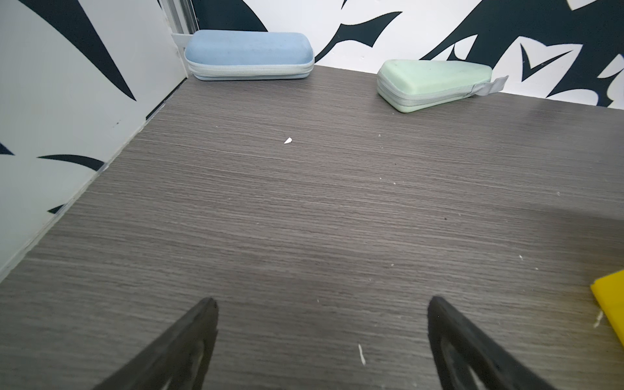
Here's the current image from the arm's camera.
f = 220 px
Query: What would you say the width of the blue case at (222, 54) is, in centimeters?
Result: I'd estimate 7.4 centimetres.
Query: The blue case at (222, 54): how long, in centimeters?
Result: I'd put the blue case at (222, 54) at 19.0 centimetres.
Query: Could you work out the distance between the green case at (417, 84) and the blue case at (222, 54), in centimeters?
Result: It comes to 27.6 centimetres.
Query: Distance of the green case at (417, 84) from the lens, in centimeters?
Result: About 29.3 centimetres from the camera.
